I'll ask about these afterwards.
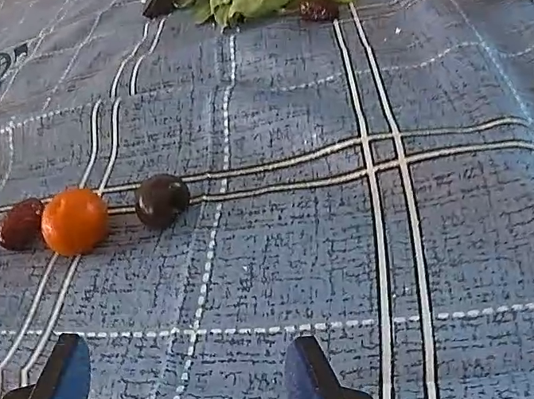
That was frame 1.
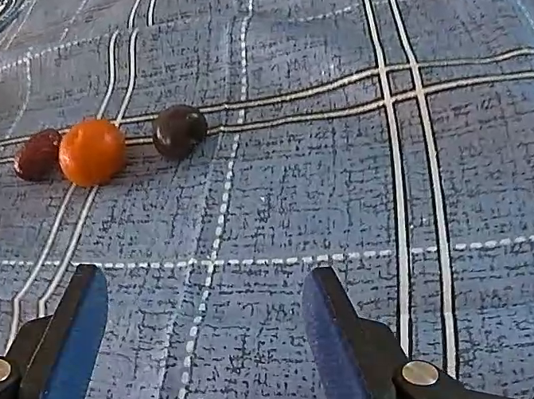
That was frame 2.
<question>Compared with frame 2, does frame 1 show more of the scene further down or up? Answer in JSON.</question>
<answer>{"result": "up"}</answer>
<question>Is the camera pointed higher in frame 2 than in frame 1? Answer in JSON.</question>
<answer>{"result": "no"}</answer>
